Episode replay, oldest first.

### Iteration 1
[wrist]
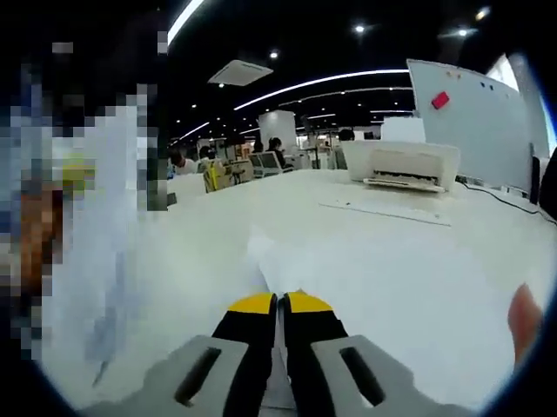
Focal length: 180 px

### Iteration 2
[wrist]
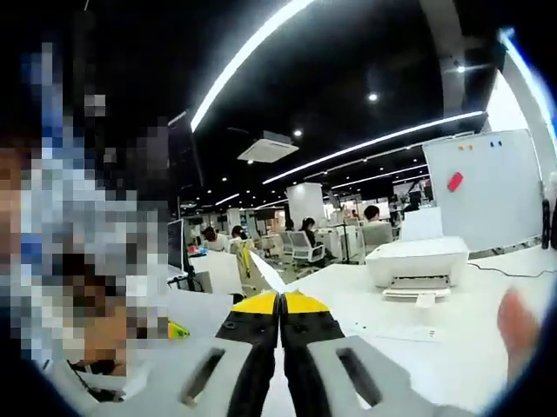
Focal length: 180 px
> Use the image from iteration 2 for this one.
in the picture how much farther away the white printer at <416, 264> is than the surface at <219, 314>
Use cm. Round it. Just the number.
26
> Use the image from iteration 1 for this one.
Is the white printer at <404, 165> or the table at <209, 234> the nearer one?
table
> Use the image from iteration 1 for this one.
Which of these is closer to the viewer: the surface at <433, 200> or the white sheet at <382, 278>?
white sheet at <382, 278>
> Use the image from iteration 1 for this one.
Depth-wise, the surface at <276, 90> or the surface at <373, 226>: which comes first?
surface at <373, 226>
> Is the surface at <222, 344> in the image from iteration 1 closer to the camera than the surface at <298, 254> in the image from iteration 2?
Yes
